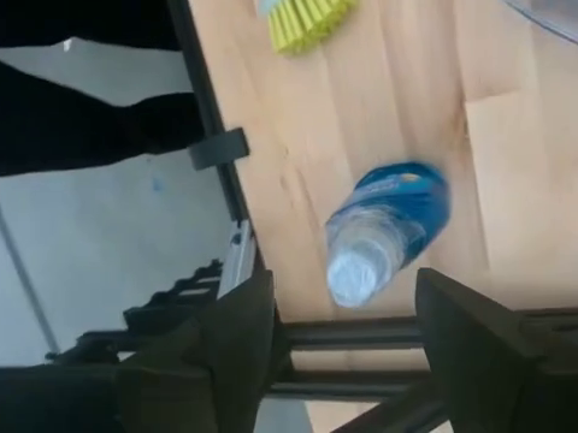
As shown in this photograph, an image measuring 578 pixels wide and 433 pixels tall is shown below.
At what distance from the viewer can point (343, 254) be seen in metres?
0.166

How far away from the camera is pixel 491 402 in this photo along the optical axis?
0.226ft

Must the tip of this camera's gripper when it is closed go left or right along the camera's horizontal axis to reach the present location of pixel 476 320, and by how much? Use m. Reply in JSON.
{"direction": "right", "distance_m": 0.019}

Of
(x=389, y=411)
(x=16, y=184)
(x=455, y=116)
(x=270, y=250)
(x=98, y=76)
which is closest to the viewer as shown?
(x=389, y=411)

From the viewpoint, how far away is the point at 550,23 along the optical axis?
0.236 metres

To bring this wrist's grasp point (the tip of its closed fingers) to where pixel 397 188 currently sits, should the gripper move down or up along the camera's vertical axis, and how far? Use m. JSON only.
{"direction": "up", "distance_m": 0.036}

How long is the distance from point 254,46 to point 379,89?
0.109 m

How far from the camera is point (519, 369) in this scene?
0.061 meters

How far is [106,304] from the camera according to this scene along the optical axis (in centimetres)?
179.7

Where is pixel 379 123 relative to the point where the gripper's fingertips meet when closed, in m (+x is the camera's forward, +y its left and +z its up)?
(0.189, -0.053, 0.091)

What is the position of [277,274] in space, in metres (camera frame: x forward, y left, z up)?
(0.374, 0.010, -0.056)

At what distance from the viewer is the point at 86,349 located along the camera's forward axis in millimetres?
472

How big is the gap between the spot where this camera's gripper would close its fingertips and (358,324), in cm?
25.8

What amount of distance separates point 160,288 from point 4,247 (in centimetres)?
93.4

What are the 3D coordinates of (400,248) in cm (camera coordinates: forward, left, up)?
(17.5, -5.1, -1.4)

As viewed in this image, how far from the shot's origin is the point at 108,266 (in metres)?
1.717

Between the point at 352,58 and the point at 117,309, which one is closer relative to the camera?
the point at 352,58

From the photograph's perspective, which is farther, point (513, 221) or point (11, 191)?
point (11, 191)

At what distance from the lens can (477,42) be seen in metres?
0.256

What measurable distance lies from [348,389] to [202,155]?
0.827 ft

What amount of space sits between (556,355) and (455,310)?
0.077 ft

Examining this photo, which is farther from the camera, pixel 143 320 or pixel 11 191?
pixel 11 191

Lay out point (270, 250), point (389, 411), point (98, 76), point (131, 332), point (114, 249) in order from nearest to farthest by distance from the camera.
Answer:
point (389, 411)
point (270, 250)
point (131, 332)
point (98, 76)
point (114, 249)

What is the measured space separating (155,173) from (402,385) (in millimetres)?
1316

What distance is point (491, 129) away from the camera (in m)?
0.267

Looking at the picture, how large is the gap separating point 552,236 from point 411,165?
11.3 centimetres

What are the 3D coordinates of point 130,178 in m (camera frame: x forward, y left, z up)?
(1.527, 0.602, 0.145)
